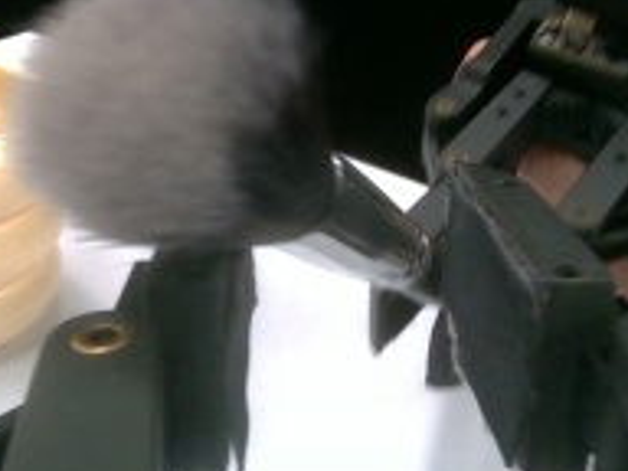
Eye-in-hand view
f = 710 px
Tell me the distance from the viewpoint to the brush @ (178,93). It's 6.0 cm away.
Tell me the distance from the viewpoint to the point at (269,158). It's 6.5 cm away.
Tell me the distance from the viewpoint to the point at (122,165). It's 6.2 cm away.
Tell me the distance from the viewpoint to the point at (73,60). It's 6.0 cm away.
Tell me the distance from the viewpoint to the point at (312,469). It's 28.7 cm away.
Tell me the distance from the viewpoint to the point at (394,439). It's 31.0 cm away.
